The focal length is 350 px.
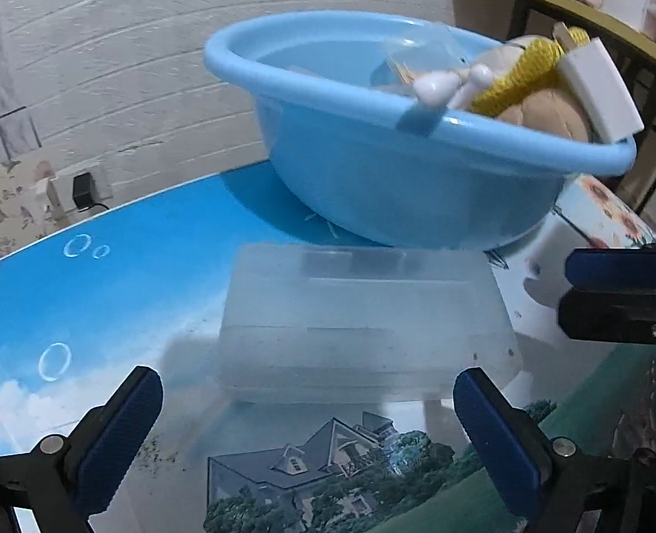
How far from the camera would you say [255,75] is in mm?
106

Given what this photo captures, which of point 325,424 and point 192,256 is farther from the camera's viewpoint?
point 192,256

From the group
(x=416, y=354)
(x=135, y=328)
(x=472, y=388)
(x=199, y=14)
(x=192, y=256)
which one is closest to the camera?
(x=472, y=388)

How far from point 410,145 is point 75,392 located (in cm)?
17.1

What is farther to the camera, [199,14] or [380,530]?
[199,14]

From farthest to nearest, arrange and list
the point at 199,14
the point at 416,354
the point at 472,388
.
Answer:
the point at 199,14 > the point at 416,354 > the point at 472,388

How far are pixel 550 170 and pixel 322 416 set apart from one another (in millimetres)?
124

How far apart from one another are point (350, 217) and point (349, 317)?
59 mm

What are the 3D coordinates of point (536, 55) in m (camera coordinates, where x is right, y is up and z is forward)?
(0.101, 0.099, 0.122)

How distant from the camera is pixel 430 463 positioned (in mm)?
115

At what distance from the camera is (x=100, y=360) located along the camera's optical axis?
0.132 metres

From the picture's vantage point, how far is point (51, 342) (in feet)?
0.439

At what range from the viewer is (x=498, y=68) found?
14.7 centimetres

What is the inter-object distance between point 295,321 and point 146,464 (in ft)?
0.270

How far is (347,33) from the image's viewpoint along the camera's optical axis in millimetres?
249

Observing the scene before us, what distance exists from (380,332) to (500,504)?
88 millimetres

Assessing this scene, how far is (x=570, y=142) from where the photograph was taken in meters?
0.091

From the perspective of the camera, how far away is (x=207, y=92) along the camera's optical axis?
22.63 inches

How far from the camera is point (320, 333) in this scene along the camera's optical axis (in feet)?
0.391

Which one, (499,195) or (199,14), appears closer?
(499,195)

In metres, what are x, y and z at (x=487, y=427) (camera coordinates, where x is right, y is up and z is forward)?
(0.045, -0.045, 0.084)

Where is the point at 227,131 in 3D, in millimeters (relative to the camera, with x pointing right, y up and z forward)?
(-202, 276, 655)

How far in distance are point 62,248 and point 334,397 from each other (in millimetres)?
188
